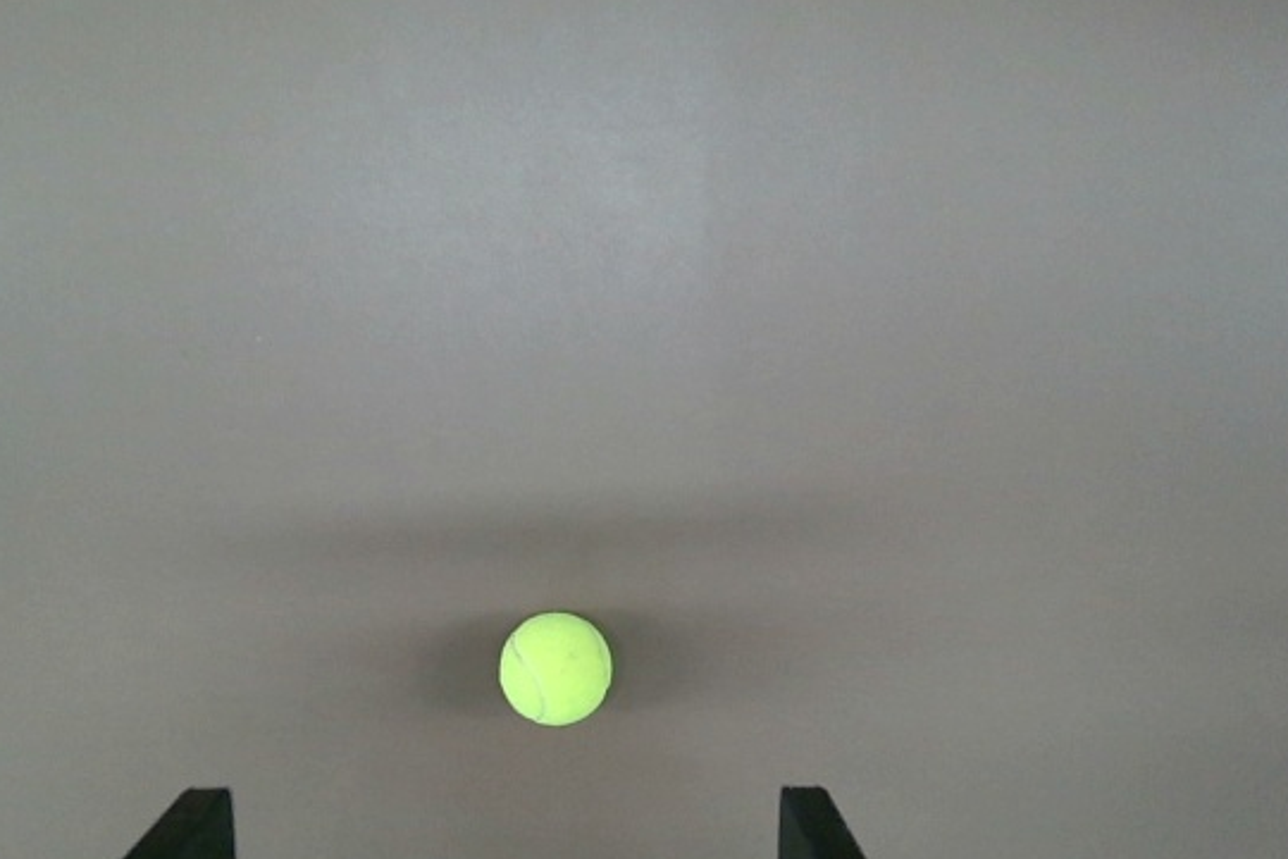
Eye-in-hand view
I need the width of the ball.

About 6.3 centimetres.

